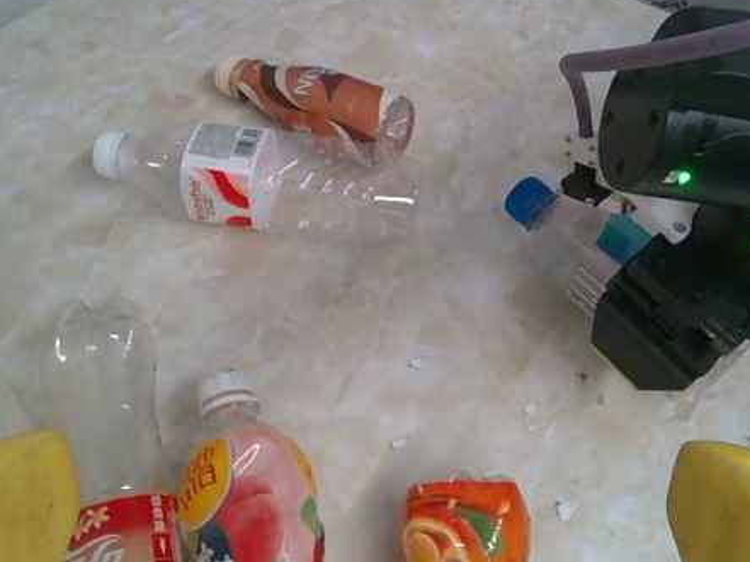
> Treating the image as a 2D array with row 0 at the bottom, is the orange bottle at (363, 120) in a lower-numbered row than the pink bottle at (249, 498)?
no
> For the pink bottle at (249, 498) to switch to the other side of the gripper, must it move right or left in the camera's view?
right
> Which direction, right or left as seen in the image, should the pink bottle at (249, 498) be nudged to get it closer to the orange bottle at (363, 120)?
right
